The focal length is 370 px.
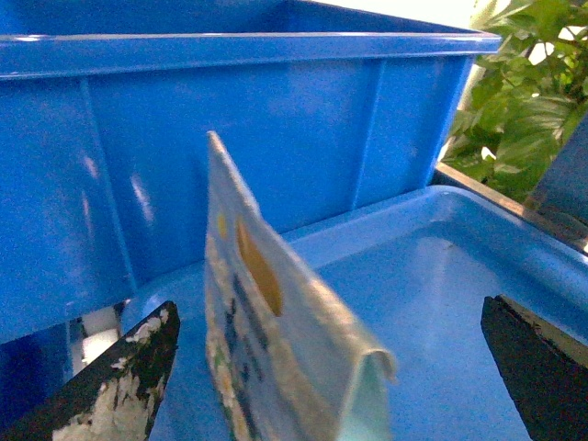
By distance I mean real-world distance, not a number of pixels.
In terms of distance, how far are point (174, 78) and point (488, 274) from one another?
296mm

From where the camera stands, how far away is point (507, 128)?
2.742 feet

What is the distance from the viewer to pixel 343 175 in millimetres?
309

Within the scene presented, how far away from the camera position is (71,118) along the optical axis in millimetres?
173

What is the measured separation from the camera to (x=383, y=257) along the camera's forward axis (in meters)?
0.33

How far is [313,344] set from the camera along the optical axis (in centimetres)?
9.1

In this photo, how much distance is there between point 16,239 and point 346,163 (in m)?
0.23

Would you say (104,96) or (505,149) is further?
(505,149)

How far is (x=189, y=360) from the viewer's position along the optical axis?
0.769 ft

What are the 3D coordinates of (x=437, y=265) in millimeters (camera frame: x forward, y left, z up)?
(334, -122, -34)

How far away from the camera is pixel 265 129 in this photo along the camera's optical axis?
0.783ft

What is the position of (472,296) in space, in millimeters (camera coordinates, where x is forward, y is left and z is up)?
(307, -142, -57)

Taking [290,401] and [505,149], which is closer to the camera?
[290,401]

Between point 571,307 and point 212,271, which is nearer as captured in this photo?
point 212,271

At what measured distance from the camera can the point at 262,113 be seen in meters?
0.23

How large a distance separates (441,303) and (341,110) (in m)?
0.17

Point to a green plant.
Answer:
(524, 91)

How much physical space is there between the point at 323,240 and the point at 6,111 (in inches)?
8.63
